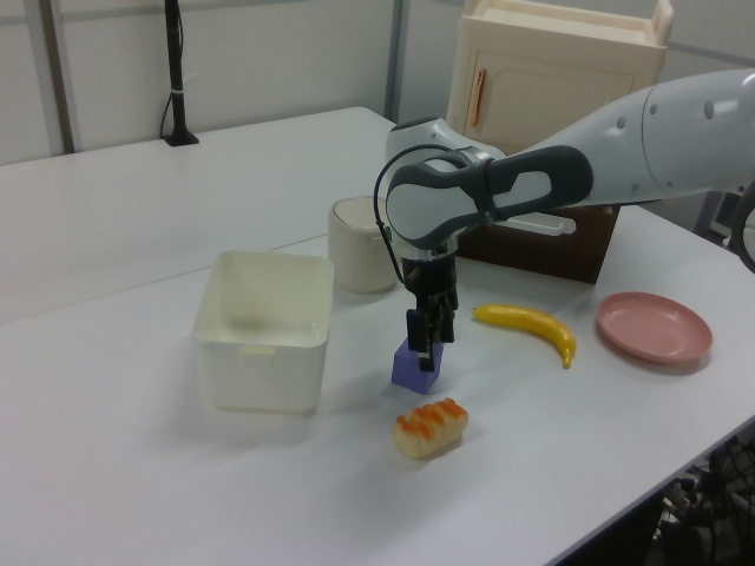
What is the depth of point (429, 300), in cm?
99.5
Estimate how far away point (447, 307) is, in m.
1.046
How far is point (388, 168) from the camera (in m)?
0.937
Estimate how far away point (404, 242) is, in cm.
96.3
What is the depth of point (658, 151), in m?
0.658
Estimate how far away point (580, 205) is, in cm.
72.5
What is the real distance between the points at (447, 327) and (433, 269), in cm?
14.9
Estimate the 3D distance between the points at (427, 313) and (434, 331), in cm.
2.9
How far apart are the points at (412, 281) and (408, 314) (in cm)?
4.7
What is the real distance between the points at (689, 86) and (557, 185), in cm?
14.5
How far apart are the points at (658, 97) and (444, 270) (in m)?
0.389
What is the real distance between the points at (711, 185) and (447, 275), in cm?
39.4
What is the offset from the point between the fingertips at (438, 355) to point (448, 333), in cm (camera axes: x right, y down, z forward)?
1.9, -3.1, 2.9
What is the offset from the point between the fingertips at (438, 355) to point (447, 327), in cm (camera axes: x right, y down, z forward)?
1.6, -4.0, 2.5
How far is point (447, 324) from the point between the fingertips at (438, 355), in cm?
5.2
